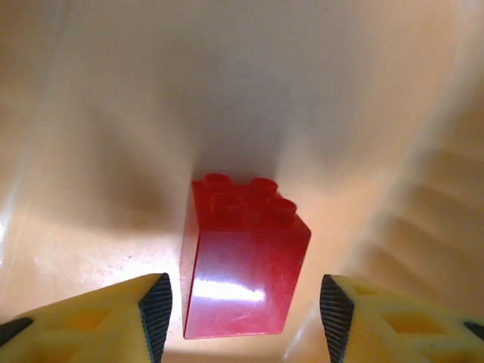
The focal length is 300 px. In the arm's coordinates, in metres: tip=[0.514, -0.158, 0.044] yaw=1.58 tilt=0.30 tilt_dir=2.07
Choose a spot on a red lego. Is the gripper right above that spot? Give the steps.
Red lego: pixel (246, 237)
Spot straight below the gripper: (245, 289)
Error right in the image ≈ -0.003 m
Error up in the image ≈ 0.023 m
Image right, in the arm's axes = (cos(yaw), sin(yaw)) = (cos(1.58), sin(1.58)) = (-0.009, 1.000)
Image up, in the arm's axes = (-sin(yaw), cos(yaw)) = (-1.000, -0.009)
Move = error right × image right + error up × image up = -0.003 × (-0.009, 1.000) + 0.023 × (-1.000, -0.009) = (-0.023, -0.003) m
New position = tip + move = (0.514, -0.158) + (-0.023, -0.003) = (0.491, -0.161) m
Length of the move = √((-0.023)² + (-0.003)²) = 0.023 m
Lined up (within 0.02 m)? 0.023 ≥ 0.02, so no
